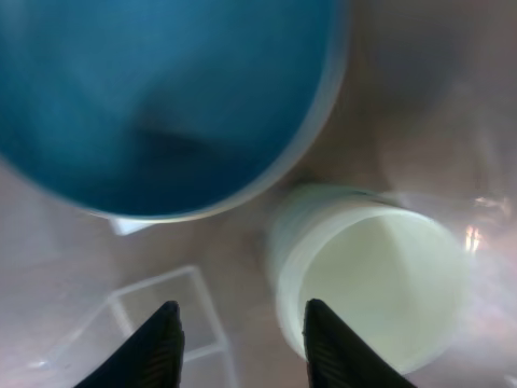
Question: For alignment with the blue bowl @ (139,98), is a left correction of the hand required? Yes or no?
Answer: yes

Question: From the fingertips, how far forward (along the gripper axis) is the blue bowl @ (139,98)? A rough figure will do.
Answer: about 0.17 meters

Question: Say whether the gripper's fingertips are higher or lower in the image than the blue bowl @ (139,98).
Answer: lower

